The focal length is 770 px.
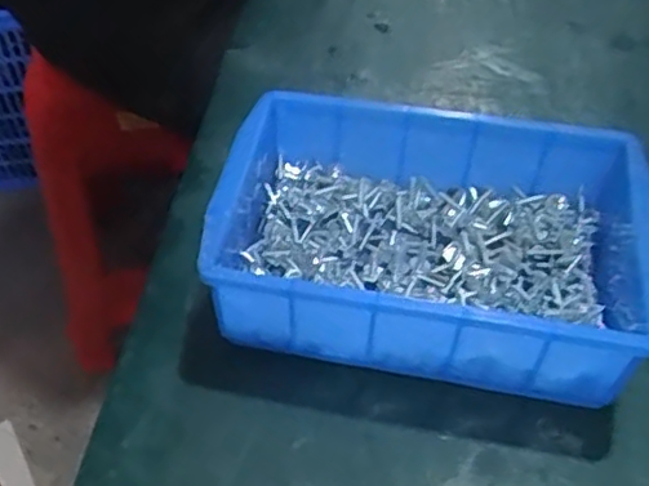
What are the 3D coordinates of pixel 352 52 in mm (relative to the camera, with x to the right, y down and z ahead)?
(20, -135, 544)

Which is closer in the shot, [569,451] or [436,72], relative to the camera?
[569,451]

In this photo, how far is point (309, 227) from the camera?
1.341 ft

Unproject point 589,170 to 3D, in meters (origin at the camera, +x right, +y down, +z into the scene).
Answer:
(0.135, -0.037, 0.405)

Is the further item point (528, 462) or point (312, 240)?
point (312, 240)

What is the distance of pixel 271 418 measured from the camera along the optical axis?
34.8 cm

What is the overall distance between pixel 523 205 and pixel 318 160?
112 millimetres

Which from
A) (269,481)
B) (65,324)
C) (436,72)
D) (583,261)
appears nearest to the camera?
(269,481)

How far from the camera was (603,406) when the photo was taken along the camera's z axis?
1.174ft

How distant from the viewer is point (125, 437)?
338 millimetres

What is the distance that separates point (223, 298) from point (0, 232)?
36.03 inches

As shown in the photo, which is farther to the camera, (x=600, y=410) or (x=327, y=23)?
(x=327, y=23)

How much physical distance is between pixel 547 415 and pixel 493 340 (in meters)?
0.06

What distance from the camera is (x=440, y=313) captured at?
0.32 m

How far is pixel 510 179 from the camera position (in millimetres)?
417

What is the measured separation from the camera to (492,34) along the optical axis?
1.886ft

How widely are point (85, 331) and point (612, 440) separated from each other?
92.0cm

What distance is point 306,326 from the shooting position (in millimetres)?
346

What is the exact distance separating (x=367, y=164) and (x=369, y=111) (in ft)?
0.11

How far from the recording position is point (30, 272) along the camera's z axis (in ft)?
3.75

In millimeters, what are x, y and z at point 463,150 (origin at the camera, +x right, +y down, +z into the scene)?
(72, -48, 407)

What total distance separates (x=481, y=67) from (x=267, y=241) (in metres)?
0.22

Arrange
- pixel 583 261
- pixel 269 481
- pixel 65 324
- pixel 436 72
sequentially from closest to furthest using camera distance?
pixel 269 481, pixel 583 261, pixel 436 72, pixel 65 324
